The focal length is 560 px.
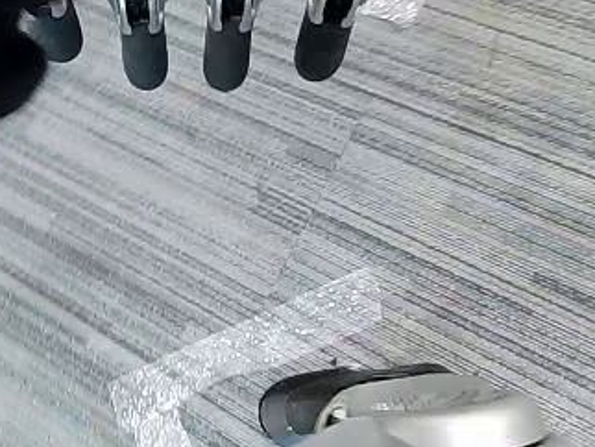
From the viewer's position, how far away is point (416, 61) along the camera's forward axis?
670mm

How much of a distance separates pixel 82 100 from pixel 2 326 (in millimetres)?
303

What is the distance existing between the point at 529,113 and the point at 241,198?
31.6 cm

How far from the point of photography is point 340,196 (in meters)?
0.643

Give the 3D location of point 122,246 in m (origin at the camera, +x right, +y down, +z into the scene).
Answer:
(-0.206, 0.029, 0.642)

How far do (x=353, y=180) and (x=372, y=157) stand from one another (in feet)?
0.105

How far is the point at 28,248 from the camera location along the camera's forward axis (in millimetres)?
646

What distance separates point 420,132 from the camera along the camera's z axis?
0.655m

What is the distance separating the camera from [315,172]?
649mm

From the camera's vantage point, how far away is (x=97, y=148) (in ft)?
2.186

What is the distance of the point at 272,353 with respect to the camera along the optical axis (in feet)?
2.022

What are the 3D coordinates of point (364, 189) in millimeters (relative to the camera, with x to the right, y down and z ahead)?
(71, -38, 644)

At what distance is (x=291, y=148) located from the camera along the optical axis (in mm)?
655

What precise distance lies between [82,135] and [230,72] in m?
0.550

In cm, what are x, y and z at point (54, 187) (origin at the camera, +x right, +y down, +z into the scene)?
(-30.3, -4.4, 65.9)

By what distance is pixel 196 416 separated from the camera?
24.00 inches

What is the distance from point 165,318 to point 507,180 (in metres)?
0.393

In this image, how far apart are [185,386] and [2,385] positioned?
22.5cm
